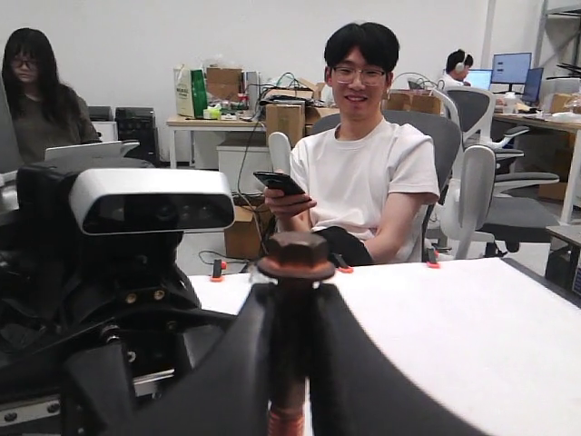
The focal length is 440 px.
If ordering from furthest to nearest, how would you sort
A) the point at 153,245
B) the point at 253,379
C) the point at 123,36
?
the point at 123,36 → the point at 153,245 → the point at 253,379

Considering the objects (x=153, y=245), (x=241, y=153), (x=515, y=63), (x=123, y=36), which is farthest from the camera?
(x=515, y=63)

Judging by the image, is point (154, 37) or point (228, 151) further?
point (154, 37)

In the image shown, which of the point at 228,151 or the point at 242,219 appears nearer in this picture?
the point at 242,219

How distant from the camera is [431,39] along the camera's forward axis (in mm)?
3799

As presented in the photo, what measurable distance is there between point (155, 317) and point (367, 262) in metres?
0.559

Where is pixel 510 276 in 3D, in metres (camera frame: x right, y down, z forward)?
(0.325, 0.119, 0.676)

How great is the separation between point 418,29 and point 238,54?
1.516 m

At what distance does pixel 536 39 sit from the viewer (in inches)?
156.77

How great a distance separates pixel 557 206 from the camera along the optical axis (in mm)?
3234

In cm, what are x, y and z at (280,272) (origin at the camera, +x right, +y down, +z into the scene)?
(-0.4, 1.8, 10.7)

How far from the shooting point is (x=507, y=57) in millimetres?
4005

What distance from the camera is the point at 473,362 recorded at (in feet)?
1.528

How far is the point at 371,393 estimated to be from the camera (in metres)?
0.071

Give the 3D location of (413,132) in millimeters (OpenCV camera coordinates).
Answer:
(291, -162, 1097)

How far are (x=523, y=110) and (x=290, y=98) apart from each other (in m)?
2.368

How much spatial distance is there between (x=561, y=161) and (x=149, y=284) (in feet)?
12.408

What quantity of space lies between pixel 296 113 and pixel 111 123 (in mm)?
2181

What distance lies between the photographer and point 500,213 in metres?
2.066

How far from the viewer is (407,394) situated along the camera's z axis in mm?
71

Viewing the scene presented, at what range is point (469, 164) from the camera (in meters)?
1.150

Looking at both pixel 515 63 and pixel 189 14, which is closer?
pixel 189 14

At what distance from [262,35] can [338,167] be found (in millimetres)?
2698
